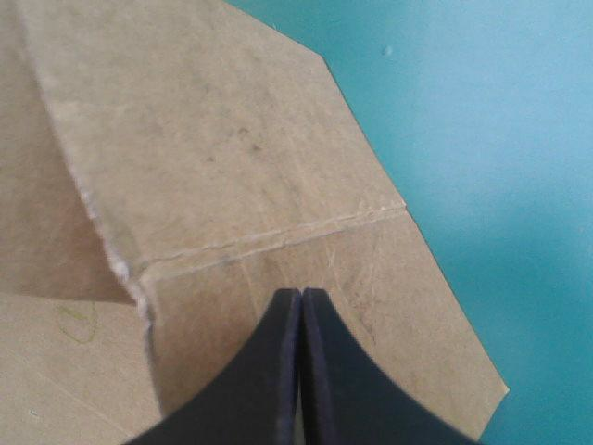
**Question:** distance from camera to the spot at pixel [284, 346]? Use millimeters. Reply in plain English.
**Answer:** From where the picture was taken, the spot at pixel [284, 346] is about 88 millimeters away.

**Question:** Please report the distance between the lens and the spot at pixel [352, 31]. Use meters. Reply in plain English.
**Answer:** Seen from the camera, the spot at pixel [352, 31] lies at a depth of 0.262 meters.

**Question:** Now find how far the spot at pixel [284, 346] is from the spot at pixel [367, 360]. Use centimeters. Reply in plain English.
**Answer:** The direct distance between the spot at pixel [367, 360] and the spot at pixel [284, 346] works out to 1.6 centimeters.

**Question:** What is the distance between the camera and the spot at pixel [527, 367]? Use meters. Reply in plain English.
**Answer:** Seen from the camera, the spot at pixel [527, 367] lies at a depth of 0.221 meters.

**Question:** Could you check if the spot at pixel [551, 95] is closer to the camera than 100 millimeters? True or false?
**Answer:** False.

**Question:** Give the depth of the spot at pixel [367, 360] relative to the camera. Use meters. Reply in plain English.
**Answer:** In camera coordinates, the spot at pixel [367, 360] has a depth of 0.085 meters.

